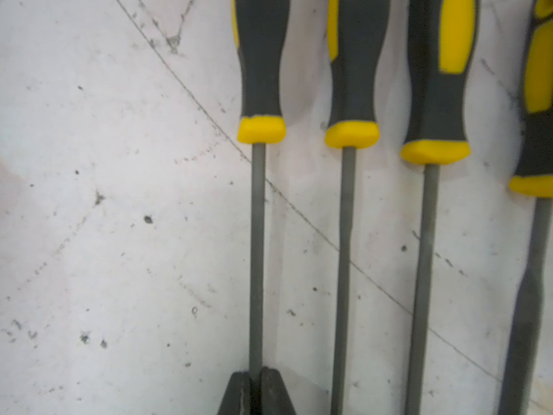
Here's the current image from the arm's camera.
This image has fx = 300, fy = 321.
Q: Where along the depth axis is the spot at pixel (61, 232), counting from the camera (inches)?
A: 3.6 inches
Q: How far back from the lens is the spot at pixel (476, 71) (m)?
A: 0.102 meters
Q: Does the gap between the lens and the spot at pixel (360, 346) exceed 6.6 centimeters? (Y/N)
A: Y
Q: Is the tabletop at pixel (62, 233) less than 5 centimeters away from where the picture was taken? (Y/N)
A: N
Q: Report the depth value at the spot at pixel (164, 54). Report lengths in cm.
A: 9.3 centimeters
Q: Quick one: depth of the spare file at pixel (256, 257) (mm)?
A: 92 millimeters
